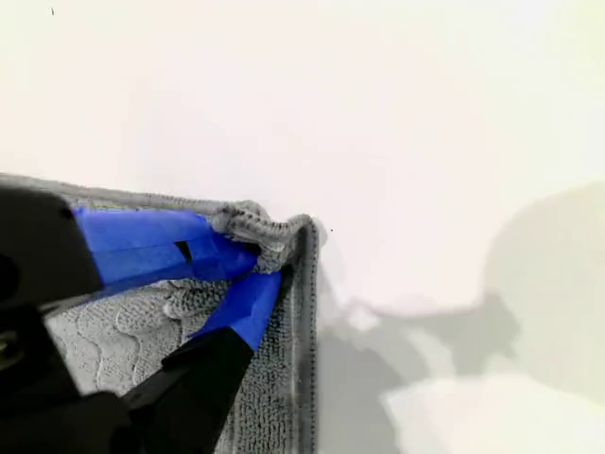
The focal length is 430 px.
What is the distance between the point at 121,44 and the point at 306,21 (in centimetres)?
5.9

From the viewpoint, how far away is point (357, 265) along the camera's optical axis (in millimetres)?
110

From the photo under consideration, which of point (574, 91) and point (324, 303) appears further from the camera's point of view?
point (324, 303)

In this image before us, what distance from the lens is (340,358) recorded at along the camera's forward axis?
4.67 inches

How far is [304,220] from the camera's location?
0.366 ft

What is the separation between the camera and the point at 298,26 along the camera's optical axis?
10.5 cm

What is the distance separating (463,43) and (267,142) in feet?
0.169

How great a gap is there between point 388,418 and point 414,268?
4.4 cm

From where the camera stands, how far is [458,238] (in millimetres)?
99

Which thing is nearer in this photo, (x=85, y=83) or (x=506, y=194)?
(x=506, y=194)

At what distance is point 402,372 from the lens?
11.2 centimetres

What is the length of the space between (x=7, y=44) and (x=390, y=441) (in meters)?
0.177

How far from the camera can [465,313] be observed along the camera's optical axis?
103 millimetres

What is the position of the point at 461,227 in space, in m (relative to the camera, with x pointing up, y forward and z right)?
(0.000, 0.098, 0.036)

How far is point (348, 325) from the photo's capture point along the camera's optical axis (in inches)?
4.55

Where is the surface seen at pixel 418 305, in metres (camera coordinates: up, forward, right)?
(-0.020, 0.107, 0.028)

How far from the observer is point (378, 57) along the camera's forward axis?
9.9 cm

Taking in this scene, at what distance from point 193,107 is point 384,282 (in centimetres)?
7.2

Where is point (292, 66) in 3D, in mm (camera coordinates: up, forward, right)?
(40, 107, -3)
